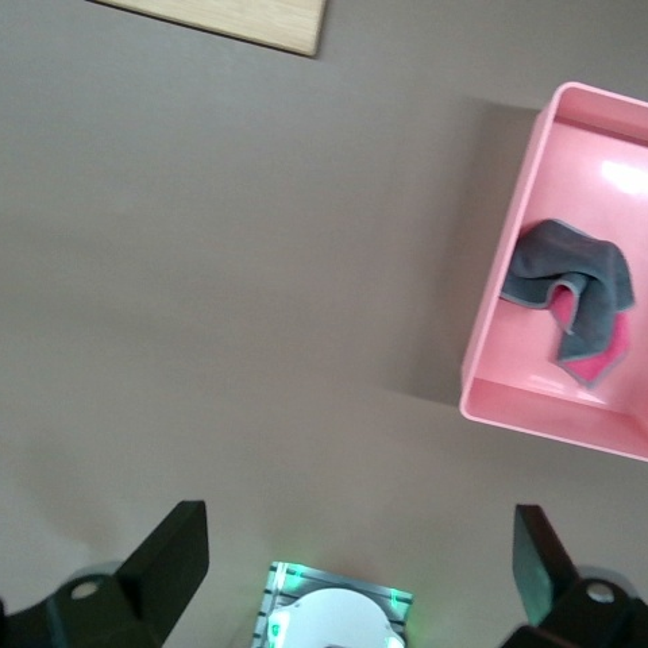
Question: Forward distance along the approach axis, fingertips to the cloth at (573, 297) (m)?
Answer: 0.360 m.

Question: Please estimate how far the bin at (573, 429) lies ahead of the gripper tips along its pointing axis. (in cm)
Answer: 37.3 cm.

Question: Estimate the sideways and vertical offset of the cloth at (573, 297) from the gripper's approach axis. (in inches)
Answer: 7.3 in right / 1.8 in up.

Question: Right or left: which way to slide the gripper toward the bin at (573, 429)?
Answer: Right.

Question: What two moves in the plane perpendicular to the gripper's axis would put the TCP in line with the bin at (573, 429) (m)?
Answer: 0.195 m right / 0.093 m down.

